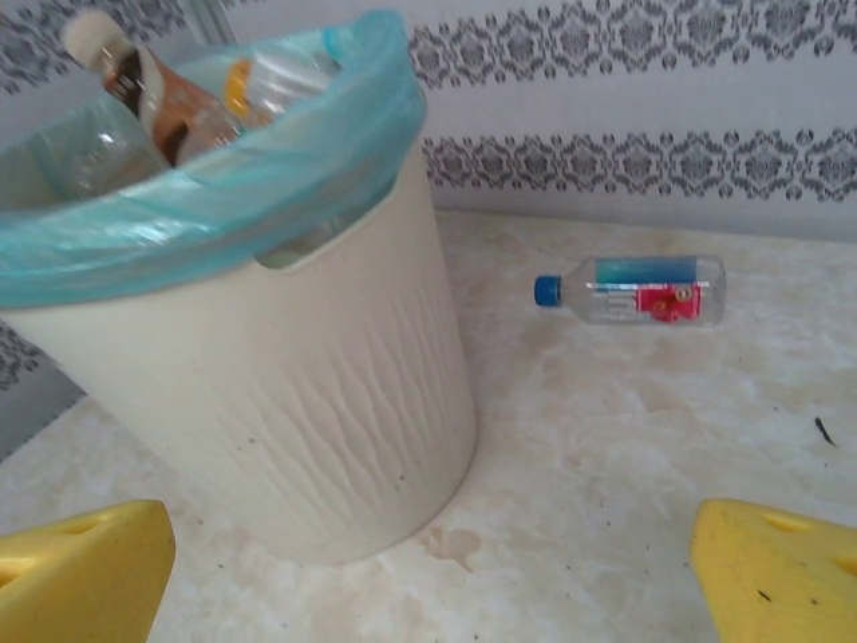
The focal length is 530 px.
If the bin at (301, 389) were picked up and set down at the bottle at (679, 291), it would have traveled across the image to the right.
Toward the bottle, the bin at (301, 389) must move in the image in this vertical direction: up.
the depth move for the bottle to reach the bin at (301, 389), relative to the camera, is closer
